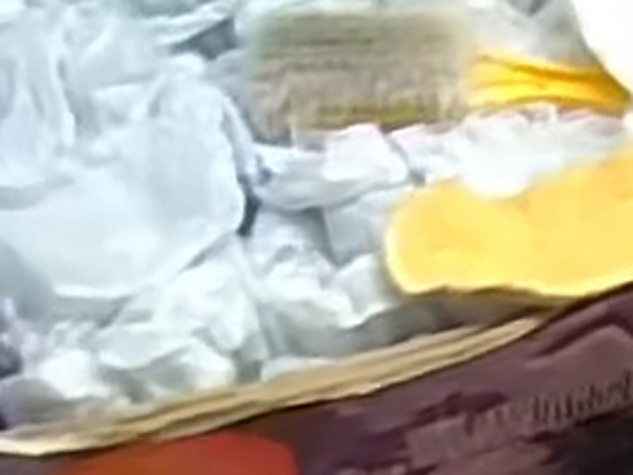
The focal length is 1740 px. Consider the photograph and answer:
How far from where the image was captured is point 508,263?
0.625 meters

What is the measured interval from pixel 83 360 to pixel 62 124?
0.140m

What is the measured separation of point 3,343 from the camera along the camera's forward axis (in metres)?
0.655

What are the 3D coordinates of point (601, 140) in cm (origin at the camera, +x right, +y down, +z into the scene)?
(11.4, -3.9, 69.0)

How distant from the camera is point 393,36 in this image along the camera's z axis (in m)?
0.707

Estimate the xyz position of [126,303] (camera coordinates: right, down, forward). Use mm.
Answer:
(-67, 23, 636)

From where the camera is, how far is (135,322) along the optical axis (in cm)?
62.8

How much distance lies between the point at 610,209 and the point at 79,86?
0.240 m

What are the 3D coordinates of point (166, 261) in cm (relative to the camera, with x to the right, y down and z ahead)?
(-5.6, 0.9, 67.4)

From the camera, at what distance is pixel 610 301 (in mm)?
631

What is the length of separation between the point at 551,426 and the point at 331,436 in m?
0.094

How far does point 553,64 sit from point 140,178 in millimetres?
180

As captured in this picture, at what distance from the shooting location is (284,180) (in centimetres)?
71.4

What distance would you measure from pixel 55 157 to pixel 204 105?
62mm

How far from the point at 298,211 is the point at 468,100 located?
0.084 metres

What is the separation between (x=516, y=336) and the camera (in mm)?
613

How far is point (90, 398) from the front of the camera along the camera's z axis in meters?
0.622

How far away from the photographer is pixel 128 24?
0.766 m
